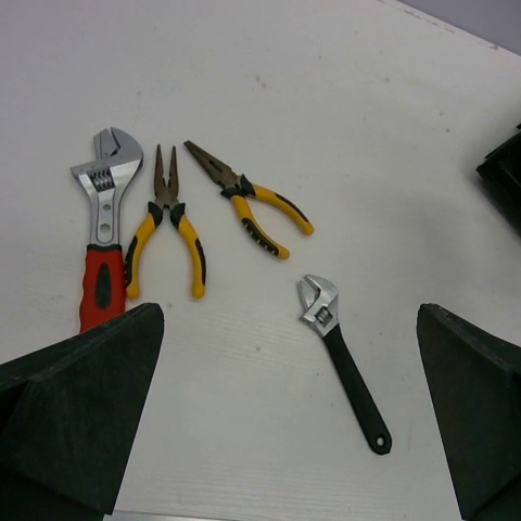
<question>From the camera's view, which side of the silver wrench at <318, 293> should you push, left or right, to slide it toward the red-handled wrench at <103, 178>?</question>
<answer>Right</answer>
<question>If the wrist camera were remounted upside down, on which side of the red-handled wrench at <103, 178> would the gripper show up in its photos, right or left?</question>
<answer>Left</answer>
